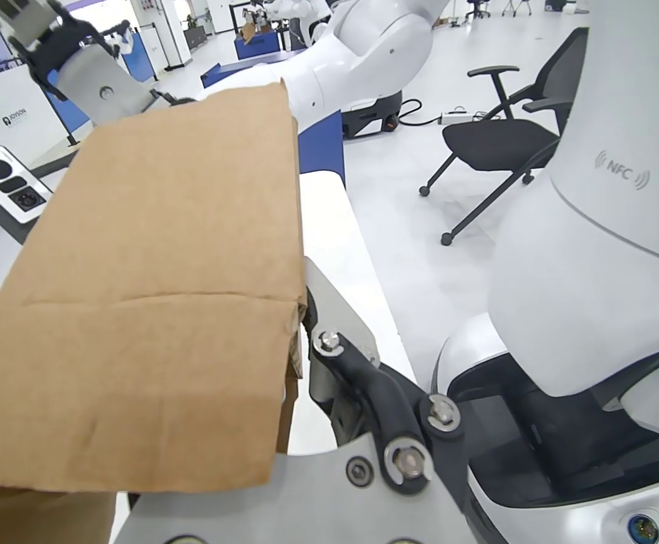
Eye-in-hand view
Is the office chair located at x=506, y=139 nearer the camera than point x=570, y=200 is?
nope
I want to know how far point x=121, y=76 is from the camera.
16.3 cm
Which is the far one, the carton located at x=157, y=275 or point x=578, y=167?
point x=578, y=167
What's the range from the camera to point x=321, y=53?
32.1 cm
